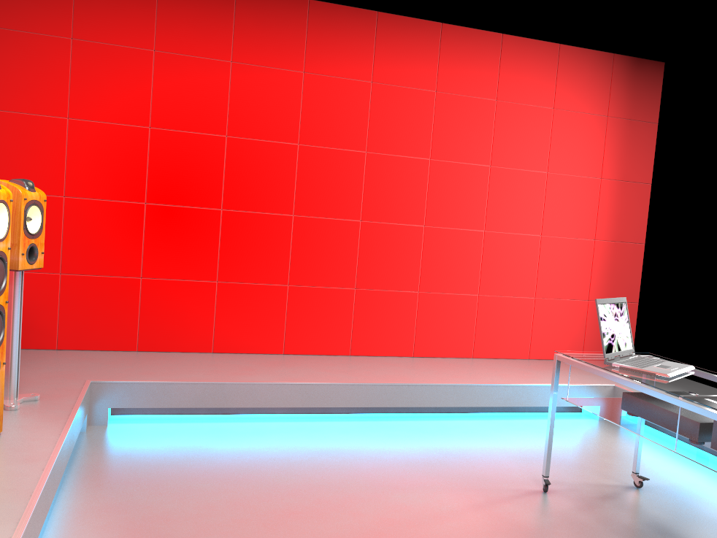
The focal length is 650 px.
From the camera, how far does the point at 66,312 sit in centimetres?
421

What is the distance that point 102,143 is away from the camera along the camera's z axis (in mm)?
4188

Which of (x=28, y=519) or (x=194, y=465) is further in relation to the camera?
(x=194, y=465)

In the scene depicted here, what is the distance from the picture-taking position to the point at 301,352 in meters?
4.68

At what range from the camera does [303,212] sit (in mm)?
4599

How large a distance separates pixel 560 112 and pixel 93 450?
4079 millimetres

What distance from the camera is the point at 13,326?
3.00 m

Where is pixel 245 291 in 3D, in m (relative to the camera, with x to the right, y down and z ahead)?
(-0.79, 0.16, 4.53)

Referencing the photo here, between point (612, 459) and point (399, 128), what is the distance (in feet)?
8.63

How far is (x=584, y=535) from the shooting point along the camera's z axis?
8.90 feet

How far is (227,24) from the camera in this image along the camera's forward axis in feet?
14.3

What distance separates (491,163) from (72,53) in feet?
9.93

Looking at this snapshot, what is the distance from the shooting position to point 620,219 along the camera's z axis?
536 centimetres

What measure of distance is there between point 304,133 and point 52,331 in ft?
7.02

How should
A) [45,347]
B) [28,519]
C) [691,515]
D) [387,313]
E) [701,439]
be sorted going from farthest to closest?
[387,313] → [45,347] → [691,515] → [701,439] → [28,519]

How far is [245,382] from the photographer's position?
3.78 metres

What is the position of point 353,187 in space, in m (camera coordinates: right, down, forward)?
(-0.03, -0.59, 4.69)

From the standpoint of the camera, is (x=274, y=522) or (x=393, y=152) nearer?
(x=274, y=522)

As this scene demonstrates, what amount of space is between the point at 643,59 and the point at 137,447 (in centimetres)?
476

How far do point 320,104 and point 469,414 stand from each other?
2.39 m

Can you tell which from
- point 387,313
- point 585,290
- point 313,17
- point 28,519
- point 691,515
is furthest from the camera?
point 585,290

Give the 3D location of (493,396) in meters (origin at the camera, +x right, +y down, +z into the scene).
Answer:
(0.88, 0.84, 4.26)

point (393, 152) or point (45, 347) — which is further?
point (393, 152)
